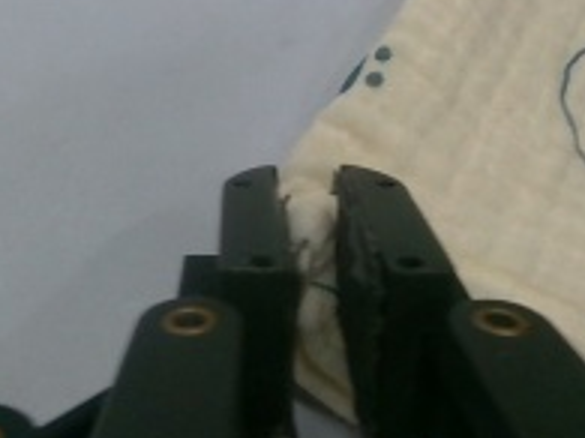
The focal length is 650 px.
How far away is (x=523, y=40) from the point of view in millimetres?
132

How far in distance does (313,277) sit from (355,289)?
0.010 m

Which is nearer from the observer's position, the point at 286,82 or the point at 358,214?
the point at 358,214

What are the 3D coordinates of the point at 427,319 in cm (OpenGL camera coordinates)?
(1.6, -1.2, -7.8)

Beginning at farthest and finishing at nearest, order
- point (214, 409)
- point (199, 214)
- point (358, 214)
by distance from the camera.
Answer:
point (199, 214)
point (358, 214)
point (214, 409)

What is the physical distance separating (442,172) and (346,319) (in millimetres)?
32

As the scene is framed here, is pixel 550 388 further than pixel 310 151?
No

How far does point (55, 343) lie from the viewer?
102 mm

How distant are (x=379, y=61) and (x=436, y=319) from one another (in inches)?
2.15

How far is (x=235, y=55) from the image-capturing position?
13.8cm

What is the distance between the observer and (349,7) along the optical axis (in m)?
0.150

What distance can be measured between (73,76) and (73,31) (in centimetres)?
1.2

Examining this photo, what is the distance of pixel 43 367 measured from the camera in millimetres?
100

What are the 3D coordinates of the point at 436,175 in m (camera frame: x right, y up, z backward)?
(0.023, 0.007, -0.108)

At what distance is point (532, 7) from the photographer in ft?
0.452

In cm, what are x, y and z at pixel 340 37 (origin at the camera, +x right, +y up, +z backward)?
(1.0, 4.0, -14.4)

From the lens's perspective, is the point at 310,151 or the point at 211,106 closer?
the point at 310,151

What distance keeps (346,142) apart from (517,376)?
0.176 feet

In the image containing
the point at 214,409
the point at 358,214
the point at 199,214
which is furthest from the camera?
the point at 199,214

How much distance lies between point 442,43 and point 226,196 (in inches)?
2.16

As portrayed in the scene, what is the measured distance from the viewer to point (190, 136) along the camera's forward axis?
4.95 inches

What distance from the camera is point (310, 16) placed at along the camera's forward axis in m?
0.147

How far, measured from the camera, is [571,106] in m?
0.125
